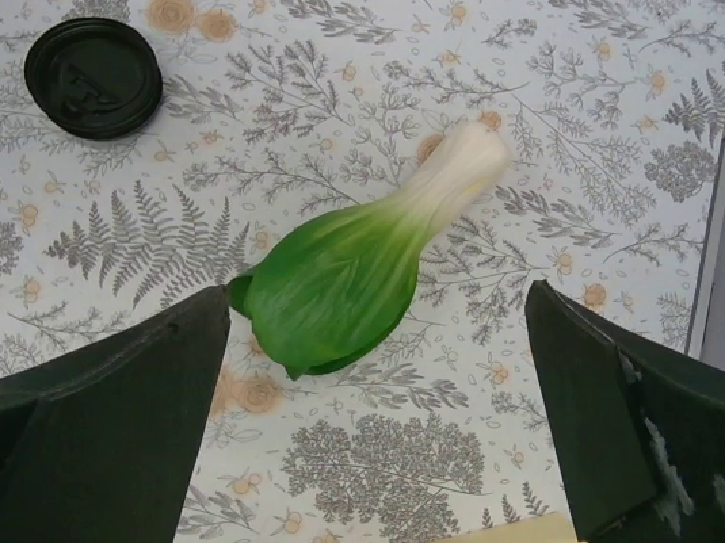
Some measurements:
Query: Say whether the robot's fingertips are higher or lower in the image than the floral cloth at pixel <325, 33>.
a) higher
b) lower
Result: b
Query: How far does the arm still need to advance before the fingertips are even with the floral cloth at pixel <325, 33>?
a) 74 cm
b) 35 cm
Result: b
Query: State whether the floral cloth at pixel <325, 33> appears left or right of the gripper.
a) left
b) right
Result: a
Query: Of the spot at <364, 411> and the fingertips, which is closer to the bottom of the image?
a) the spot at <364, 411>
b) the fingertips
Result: a
